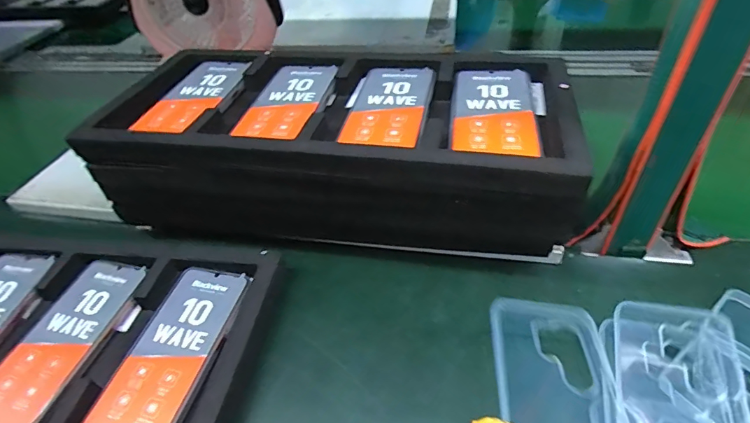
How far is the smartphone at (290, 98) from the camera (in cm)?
47.9
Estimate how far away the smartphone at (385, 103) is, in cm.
45.4
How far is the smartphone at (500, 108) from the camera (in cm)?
43.1
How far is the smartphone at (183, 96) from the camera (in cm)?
50.8
